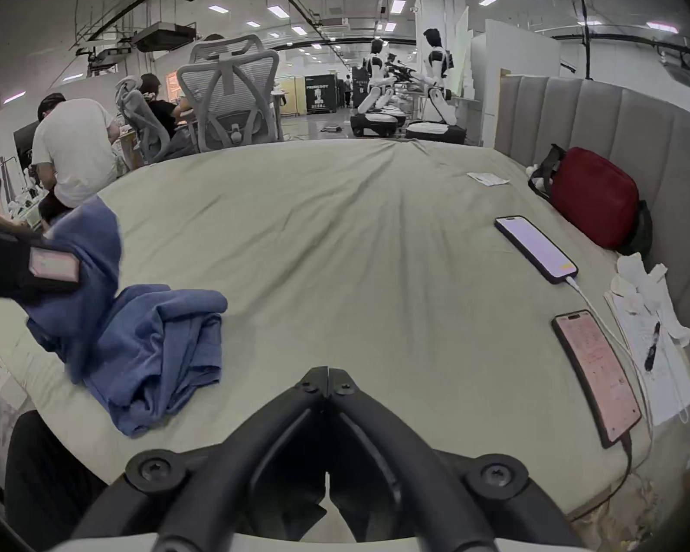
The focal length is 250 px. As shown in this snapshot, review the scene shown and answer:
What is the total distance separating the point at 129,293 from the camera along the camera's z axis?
0.19m

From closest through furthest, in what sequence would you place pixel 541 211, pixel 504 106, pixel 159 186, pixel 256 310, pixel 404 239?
pixel 256 310 < pixel 404 239 < pixel 541 211 < pixel 159 186 < pixel 504 106

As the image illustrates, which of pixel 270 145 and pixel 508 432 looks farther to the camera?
pixel 270 145

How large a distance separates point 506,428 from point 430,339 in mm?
109

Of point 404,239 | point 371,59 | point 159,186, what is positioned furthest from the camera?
point 371,59

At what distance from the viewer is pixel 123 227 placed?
1.369ft

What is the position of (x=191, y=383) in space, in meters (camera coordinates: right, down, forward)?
(-0.132, 0.097, 0.176)

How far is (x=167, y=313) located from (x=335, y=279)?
180mm

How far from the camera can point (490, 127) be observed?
87.67 inches

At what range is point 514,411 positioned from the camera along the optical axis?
0.16 m

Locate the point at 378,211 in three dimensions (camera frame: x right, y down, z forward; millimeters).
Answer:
(58, -108, 405)

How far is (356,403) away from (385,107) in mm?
4401

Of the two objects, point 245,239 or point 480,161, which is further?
point 480,161

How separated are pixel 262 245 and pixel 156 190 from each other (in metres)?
0.59

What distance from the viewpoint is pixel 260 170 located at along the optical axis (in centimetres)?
61.8

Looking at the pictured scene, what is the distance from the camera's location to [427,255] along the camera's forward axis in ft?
1.03

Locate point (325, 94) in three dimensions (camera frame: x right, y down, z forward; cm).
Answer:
(-45.7, -481.2, 537.1)

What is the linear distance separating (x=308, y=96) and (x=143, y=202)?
6.74 metres

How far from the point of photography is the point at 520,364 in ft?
0.62

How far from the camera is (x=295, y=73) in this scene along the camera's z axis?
201.97 inches

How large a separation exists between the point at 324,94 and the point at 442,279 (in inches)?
277.31

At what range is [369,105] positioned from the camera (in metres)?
3.07

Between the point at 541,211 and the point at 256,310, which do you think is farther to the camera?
the point at 541,211
